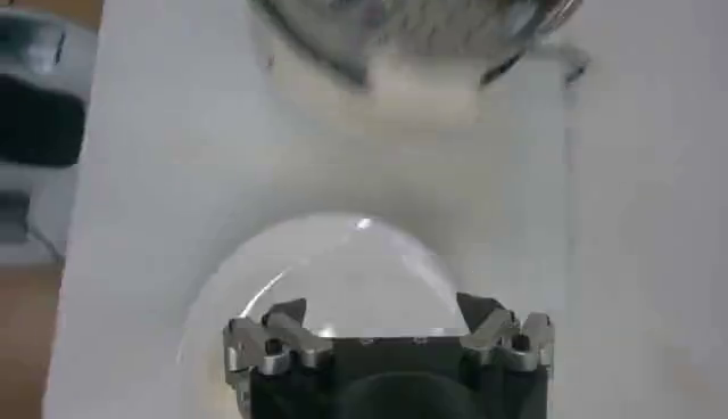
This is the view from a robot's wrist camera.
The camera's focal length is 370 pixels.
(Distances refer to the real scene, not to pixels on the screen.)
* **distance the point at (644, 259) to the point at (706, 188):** 16.0 cm
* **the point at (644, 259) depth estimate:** 52.6 cm
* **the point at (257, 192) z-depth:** 42.7 cm
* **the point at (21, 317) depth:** 85.3 cm
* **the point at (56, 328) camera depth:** 36.5 cm
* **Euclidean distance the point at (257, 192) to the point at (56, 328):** 23.8 cm
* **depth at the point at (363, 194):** 45.6 cm
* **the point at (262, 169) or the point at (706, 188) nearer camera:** the point at (262, 169)
